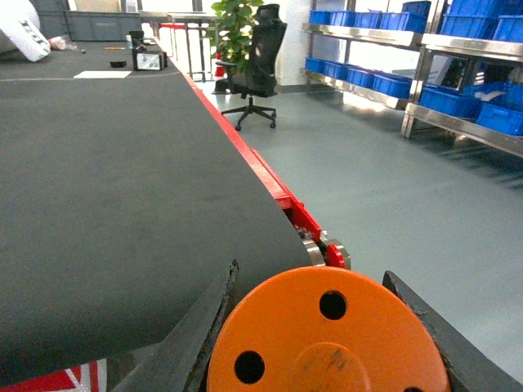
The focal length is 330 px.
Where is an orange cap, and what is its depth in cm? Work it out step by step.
Pixel: (327, 343)
Opposite edges: (222, 329), (425, 329)
Span in the image = 425 − 222 = 203 px
Real span ≈ 4.0 cm
Distance = focal length × real span ÷ span in the image = 330 × 4.0 ÷ 203 = 6.5 cm
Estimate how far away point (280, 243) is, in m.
0.478
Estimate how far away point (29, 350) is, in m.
0.341
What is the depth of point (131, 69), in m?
1.587
